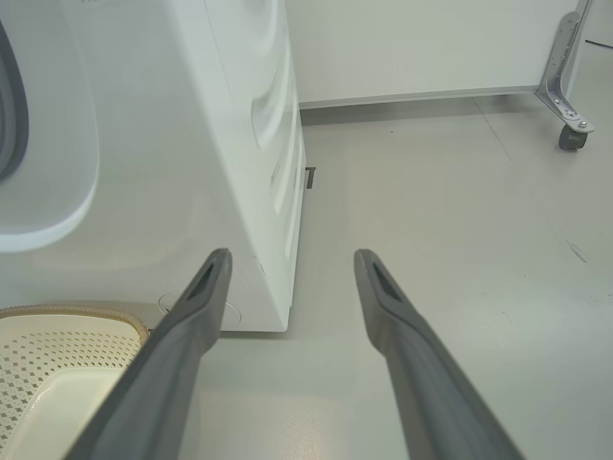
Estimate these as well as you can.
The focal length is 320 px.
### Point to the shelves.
no shelves in view

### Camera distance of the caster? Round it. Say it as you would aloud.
sixty-eight centimetres

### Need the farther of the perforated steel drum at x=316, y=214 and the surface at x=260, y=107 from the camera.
not in frame

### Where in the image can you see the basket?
x=64, y=358

